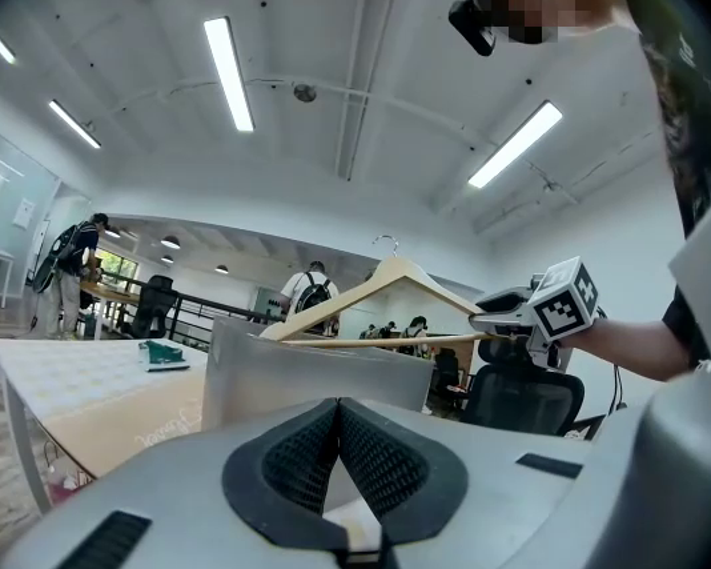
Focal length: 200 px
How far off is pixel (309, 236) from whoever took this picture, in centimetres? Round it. Estimated at 318 cm.
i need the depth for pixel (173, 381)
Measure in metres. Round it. It's 0.45 m away.
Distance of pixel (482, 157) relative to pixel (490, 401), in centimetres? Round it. Somewhere around 317 cm.
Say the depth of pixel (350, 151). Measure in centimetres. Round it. 284 cm, roughly.
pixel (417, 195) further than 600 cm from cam No
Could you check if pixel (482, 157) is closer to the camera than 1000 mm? No
